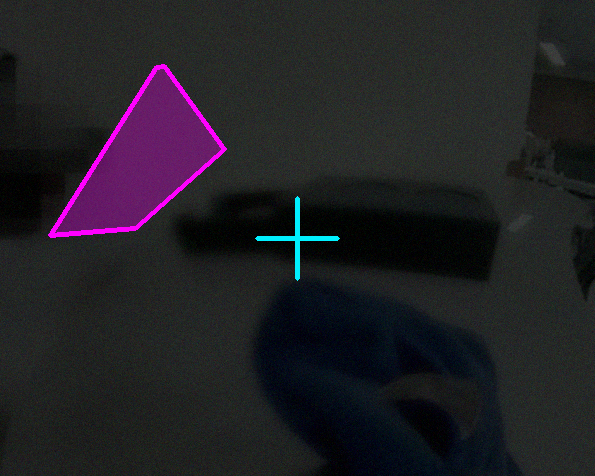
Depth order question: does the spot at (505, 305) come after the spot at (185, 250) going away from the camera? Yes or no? no
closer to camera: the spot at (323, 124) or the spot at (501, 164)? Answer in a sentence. Looking at the spot at (323, 124) and the spot at (501, 164), what sits nearer the lens is the spot at (323, 124).
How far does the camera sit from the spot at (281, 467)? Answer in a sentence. In camera coordinates, the spot at (281, 467) has a depth of 135mm.
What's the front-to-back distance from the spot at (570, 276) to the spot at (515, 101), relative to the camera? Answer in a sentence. Measured from the camera, the spot at (515, 101) sits behind the spot at (570, 276) by 1129mm.
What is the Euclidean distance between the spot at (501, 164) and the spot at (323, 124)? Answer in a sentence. The spot at (501, 164) and the spot at (323, 124) sit about 1329mm from each other.
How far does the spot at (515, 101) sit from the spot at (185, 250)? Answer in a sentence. The vector from the spot at (185, 250) to the spot at (515, 101) has a length of 1826mm.
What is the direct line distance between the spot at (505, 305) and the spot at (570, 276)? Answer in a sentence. The real-world distance between the spot at (505, 305) and the spot at (570, 276) is approximately 134mm.
